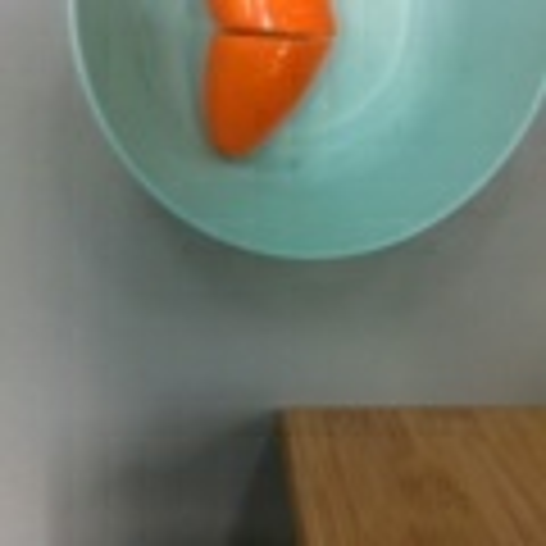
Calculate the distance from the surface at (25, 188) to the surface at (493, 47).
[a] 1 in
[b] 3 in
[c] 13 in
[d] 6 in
[d] 6 in
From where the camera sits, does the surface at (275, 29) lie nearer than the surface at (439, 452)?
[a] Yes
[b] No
[a] Yes
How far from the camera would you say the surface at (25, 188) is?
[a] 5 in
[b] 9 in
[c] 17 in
[b] 9 in
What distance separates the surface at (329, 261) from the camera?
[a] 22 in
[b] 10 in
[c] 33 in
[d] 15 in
[b] 10 in
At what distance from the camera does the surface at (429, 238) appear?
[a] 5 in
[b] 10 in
[b] 10 in
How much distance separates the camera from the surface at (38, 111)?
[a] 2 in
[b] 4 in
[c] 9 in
[c] 9 in
